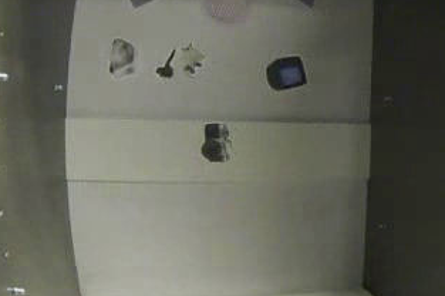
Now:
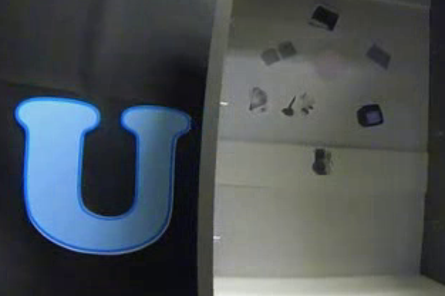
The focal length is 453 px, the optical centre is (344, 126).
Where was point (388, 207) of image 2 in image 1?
[314, 204]
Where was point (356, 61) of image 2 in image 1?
out of view
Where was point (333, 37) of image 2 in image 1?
out of view
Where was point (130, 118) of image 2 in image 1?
out of view
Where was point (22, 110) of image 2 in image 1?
out of view
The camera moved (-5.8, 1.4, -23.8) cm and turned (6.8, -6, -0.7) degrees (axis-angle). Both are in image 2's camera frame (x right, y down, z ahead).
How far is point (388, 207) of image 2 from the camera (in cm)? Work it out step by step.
Same point in image 1: (314, 204)
Lens distortion: too large to triangulate
Estimated depth ≈ 76.6 cm
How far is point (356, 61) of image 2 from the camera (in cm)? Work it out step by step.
Same point in image 1: out of view, so can't triangulate
Estimated depth ≈ 78.8 cm
